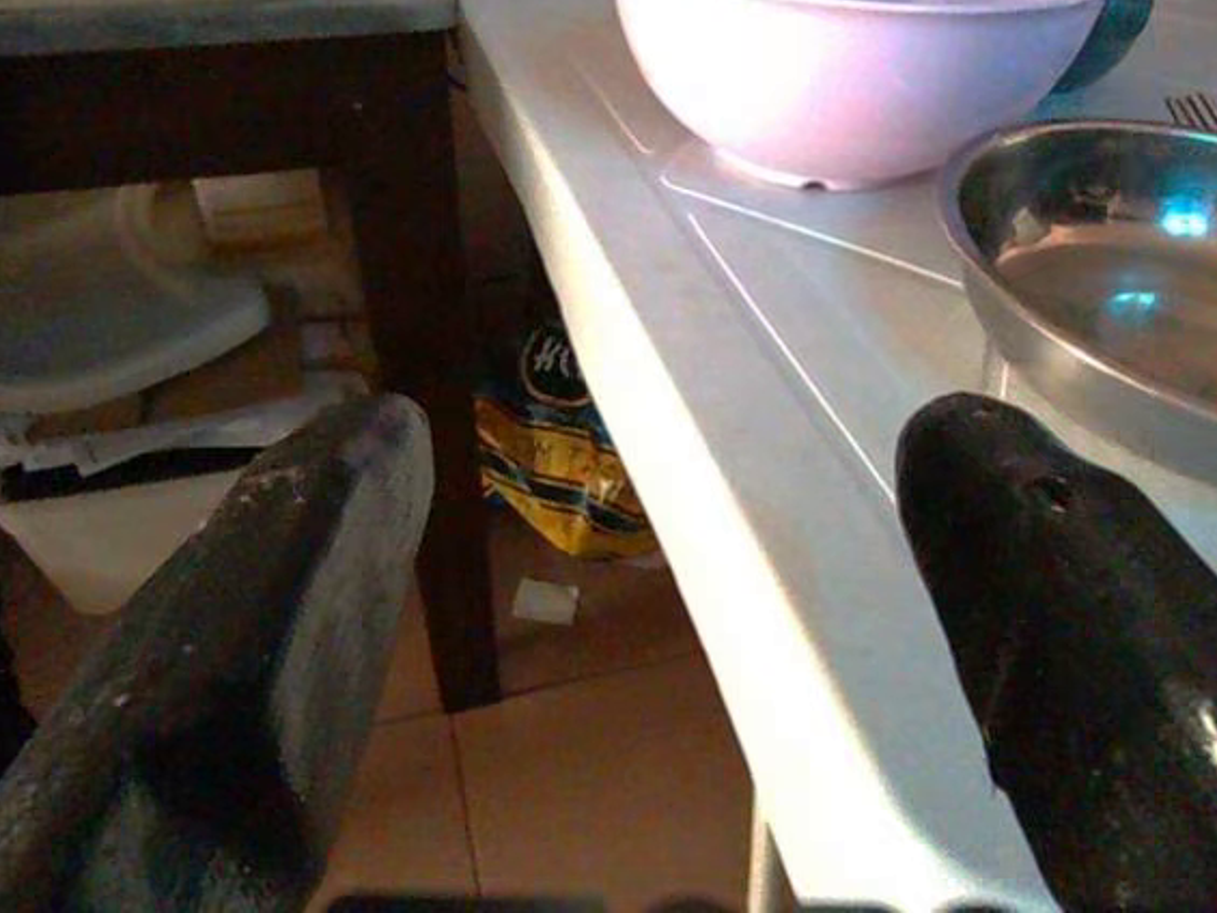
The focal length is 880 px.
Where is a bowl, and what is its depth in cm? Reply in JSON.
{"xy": [864, 20], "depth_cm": 21.3}
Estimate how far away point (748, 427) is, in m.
0.187
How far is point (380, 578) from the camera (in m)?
0.082
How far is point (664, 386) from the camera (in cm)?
20.1
